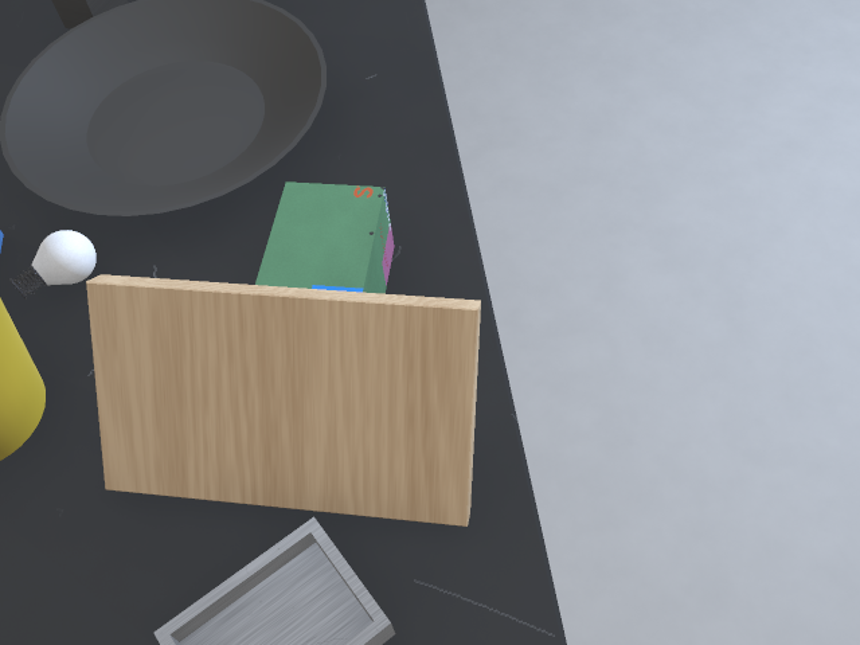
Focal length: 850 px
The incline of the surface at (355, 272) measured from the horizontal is 0 degrees.
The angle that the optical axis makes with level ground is 56 degrees.
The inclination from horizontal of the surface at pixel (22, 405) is 81 degrees.
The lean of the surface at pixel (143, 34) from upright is 57 degrees.
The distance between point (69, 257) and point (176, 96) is 13.4 centimetres.
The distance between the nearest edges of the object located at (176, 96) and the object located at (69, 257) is 1.0 centimetres.
